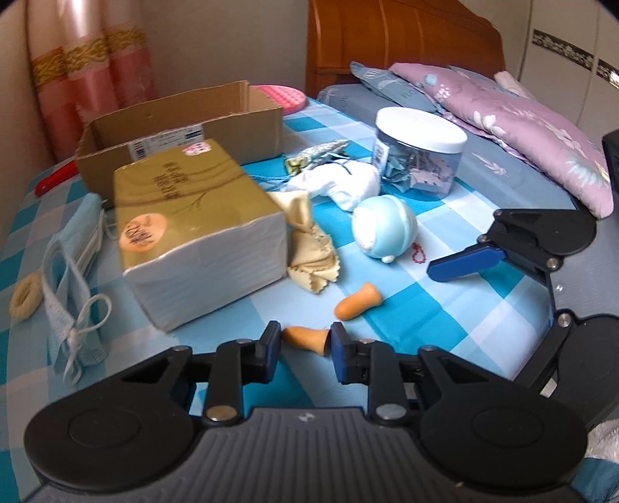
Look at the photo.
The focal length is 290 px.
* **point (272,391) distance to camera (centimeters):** 14.5
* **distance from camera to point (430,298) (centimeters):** 19.2
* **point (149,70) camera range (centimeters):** 74.4
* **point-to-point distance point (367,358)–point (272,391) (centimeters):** 6.8
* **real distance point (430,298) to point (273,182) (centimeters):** 18.7
